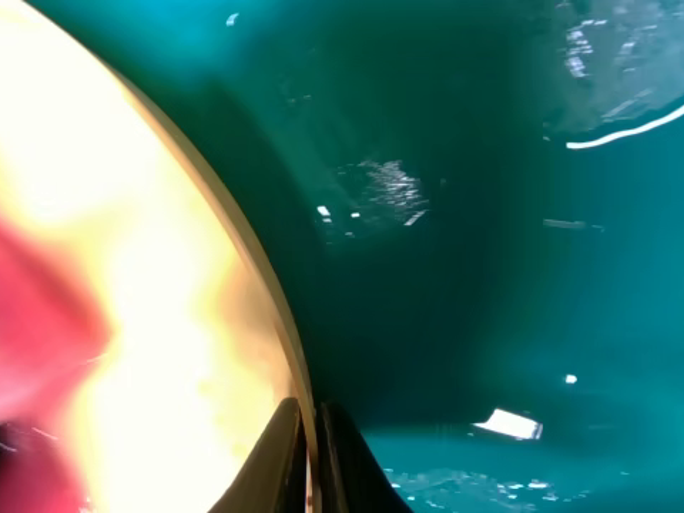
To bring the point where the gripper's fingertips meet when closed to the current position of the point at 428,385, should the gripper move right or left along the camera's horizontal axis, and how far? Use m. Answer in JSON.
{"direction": "right", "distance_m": 0.023}

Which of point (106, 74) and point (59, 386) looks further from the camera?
point (59, 386)

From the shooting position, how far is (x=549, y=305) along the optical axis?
0.081 metres

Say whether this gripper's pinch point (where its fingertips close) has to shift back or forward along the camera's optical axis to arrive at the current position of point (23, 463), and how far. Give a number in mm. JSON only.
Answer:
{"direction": "forward", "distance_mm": 23}

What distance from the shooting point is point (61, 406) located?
0.361ft

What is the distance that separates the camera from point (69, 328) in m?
0.102

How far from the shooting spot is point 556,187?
75 millimetres

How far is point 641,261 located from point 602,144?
20 millimetres

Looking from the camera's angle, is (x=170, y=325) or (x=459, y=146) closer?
(x=459, y=146)

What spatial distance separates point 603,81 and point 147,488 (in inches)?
5.12

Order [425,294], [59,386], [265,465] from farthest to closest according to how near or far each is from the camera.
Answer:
[59,386] > [425,294] > [265,465]

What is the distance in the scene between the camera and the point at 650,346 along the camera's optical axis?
0.260 feet

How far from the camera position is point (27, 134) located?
0.089m

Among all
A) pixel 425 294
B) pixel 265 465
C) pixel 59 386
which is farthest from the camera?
pixel 59 386

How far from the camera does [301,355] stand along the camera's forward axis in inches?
3.73

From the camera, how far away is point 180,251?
0.305 feet

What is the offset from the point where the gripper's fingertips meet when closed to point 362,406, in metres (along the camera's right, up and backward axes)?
(0.011, 0.003, -0.001)

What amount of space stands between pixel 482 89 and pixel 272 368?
0.066 m

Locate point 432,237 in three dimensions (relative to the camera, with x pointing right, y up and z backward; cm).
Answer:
(1.6, 0.3, -8.2)

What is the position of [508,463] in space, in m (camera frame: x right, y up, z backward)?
(0.033, -0.041, -0.093)

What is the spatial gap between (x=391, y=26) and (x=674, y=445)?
0.086 meters

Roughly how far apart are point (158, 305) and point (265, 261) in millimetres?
28

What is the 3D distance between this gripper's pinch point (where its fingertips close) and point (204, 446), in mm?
30

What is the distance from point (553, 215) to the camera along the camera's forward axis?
0.076 metres

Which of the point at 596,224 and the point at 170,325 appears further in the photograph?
the point at 170,325

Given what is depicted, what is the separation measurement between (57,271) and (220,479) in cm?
6.2

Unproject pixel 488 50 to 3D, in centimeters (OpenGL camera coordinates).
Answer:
(2.2, 3.1, -7.1)
